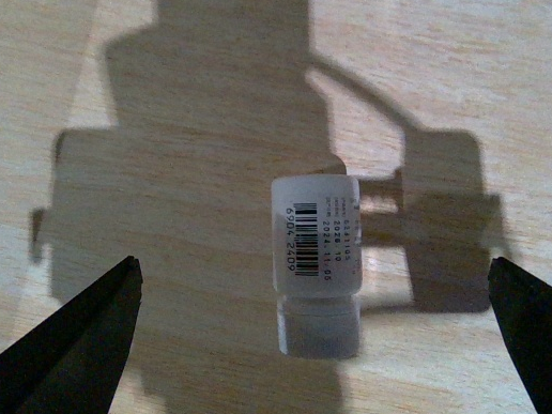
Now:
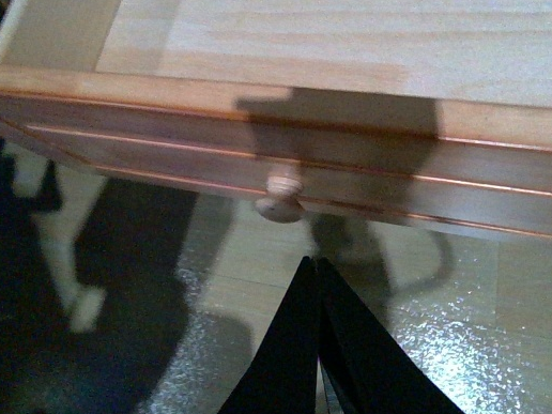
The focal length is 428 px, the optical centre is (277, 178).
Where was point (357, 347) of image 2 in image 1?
on the gripper
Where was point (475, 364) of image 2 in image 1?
out of view
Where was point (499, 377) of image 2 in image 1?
out of view
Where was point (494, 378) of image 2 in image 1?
out of view
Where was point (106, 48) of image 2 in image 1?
out of view
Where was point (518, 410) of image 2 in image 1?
out of view
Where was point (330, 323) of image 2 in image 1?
on the gripper
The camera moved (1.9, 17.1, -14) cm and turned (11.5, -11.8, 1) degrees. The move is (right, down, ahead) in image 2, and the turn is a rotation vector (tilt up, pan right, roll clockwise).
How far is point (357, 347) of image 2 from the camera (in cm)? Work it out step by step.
Match in image 1: it moves with the camera, so can't triangulate
Estimated depth ~ 7.0 cm
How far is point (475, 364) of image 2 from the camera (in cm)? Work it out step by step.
Match in image 1: out of view, so can't triangulate
Estimated depth ~ 50.7 cm
